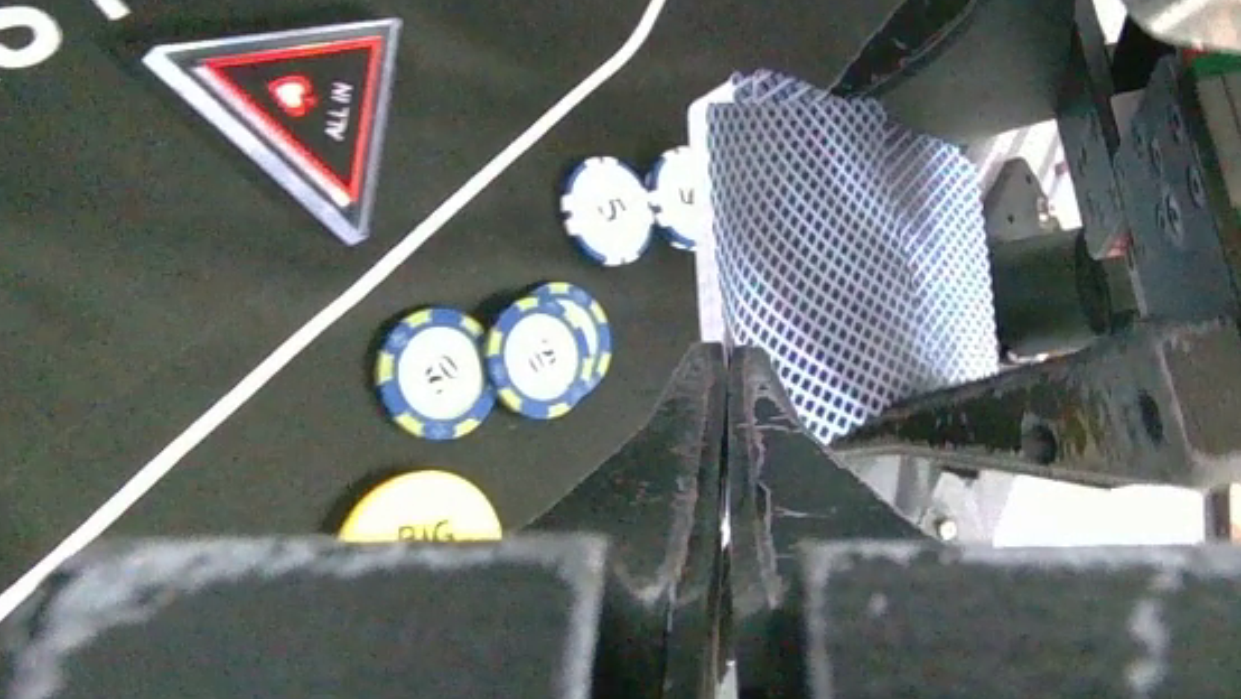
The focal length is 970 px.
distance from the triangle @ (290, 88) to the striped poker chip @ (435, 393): 97mm
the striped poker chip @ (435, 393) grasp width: 32mm
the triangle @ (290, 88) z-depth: 272mm
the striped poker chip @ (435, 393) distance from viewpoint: 290mm
